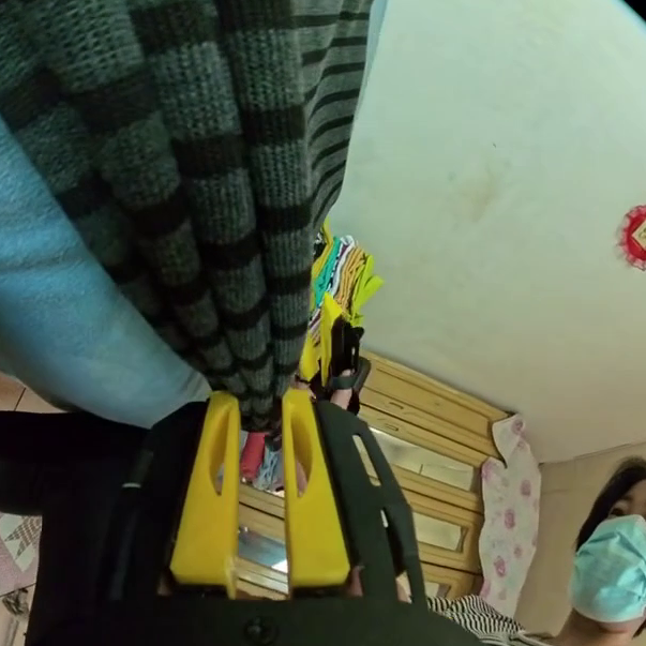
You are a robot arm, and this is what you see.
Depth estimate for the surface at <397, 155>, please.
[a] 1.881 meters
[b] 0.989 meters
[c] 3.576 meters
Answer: b
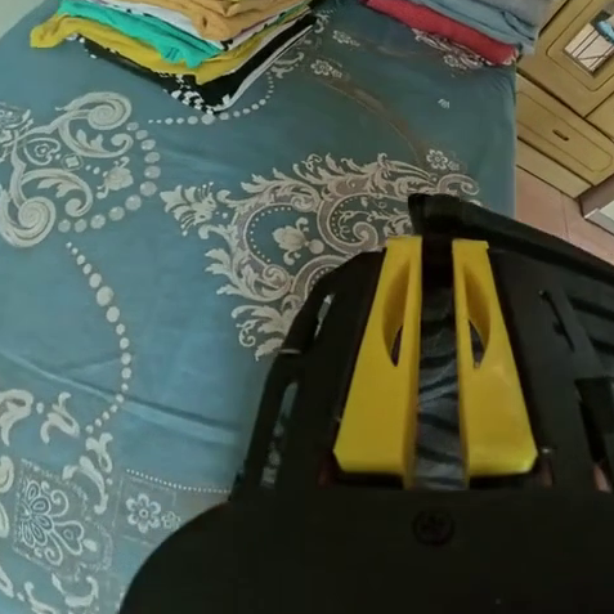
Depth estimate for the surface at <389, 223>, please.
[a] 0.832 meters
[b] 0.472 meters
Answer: b
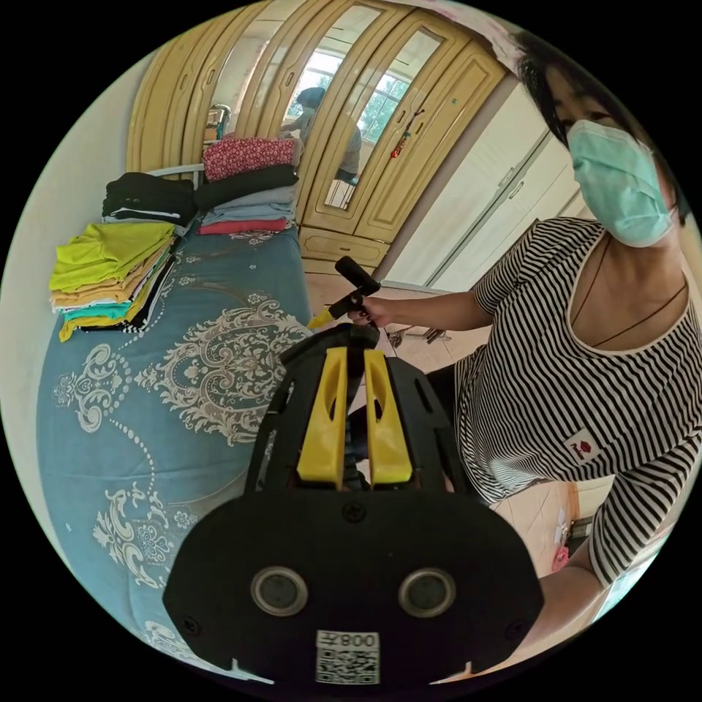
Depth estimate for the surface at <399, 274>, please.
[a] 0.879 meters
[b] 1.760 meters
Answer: b
